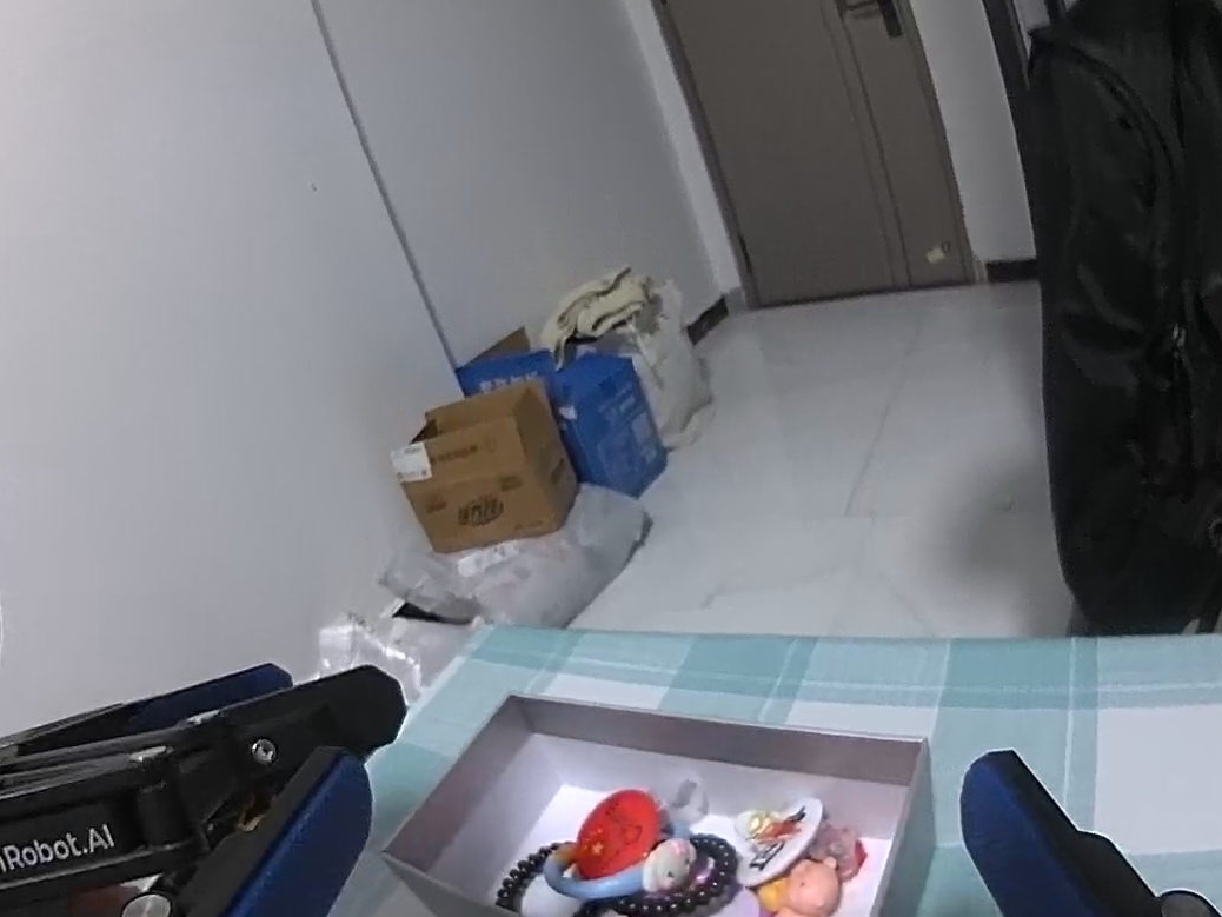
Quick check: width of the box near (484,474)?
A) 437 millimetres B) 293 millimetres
B
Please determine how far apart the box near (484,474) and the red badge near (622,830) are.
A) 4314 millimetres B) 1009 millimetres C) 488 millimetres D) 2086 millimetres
B
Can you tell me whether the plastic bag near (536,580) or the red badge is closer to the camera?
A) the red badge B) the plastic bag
A
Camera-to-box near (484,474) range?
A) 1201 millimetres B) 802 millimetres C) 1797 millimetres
A
